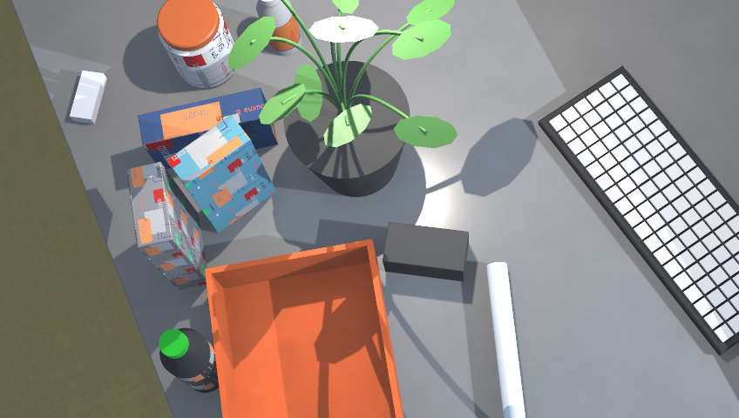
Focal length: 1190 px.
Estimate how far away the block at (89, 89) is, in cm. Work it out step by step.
Physical span ≈ 7.0 cm
Edges: (81, 121), (95, 72)
Apparent span = √((95 - 81)² + (121 - 72)²) = 51 px
Depth = focal length × physical span / apparent span = 1190 × 7.0 / 51 = 163.3 cm
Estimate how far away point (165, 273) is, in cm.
140.1
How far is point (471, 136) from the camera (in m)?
1.50
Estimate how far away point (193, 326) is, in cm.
145.9
